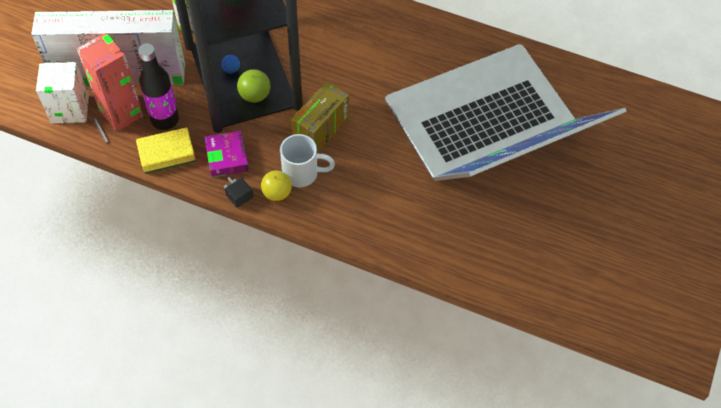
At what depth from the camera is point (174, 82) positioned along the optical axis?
2.137m

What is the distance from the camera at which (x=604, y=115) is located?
1.908 metres

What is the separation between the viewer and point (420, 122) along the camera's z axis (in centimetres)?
209.4

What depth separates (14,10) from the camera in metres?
2.245

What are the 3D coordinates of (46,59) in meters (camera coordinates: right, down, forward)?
(-0.653, -0.300, 2.057)

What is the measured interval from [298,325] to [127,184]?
64.4 cm

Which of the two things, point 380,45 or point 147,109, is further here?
point 380,45

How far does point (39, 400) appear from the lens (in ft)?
7.975

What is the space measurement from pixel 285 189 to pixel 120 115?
1.280ft

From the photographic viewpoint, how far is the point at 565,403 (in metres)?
2.449

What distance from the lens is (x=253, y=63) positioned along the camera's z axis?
2.174m

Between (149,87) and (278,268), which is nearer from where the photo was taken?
(149,87)

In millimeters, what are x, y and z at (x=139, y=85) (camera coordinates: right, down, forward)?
(-480, -257, 2143)

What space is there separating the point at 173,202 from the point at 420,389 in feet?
2.792

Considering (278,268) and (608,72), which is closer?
(608,72)

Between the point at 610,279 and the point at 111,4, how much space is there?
4.133 feet

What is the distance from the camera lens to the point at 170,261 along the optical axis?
262.8cm
